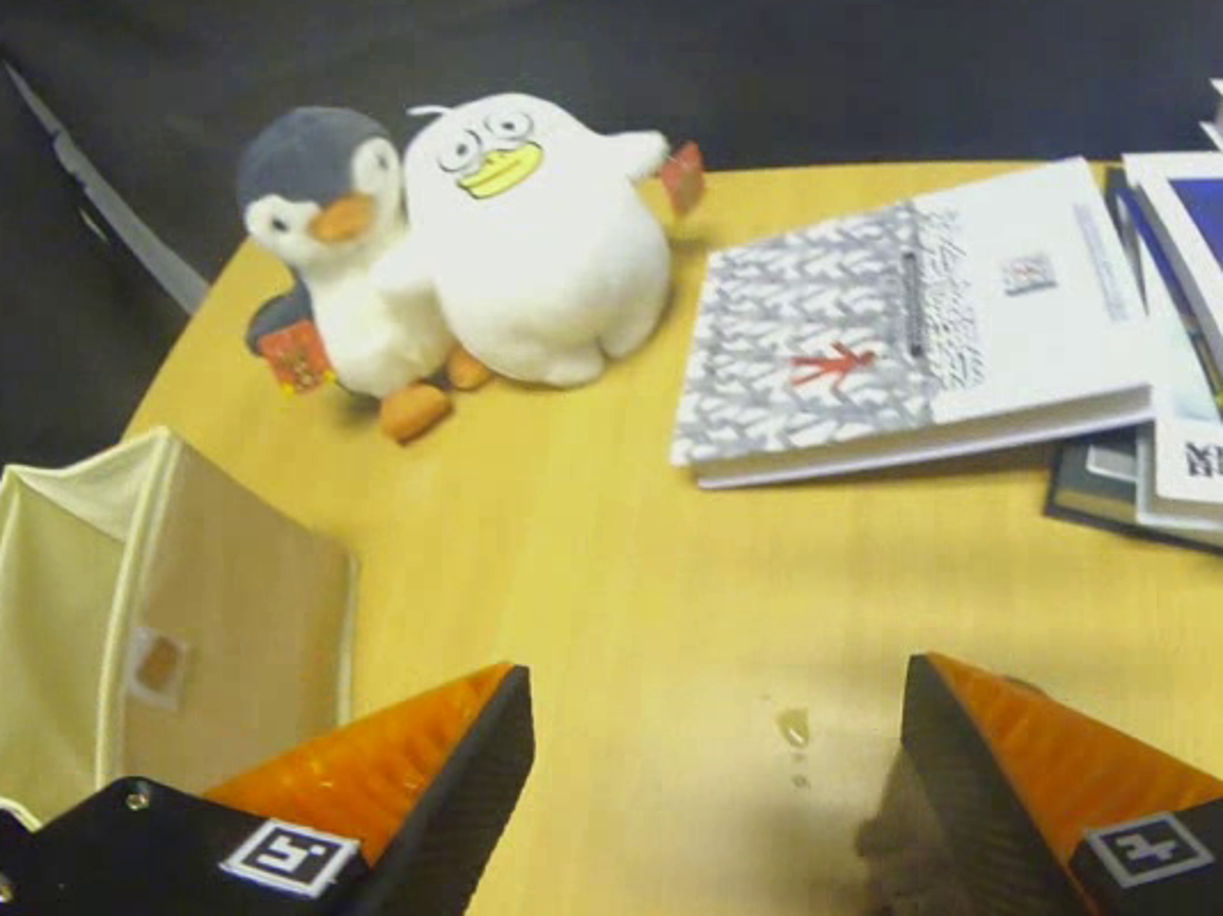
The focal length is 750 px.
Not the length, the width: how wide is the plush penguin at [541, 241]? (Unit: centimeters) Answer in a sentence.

In reality, the plush penguin at [541, 241] is 15.1 cm wide.

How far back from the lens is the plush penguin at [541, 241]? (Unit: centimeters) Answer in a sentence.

Seen from the camera, the plush penguin at [541, 241] lies at a depth of 40.9 cm.

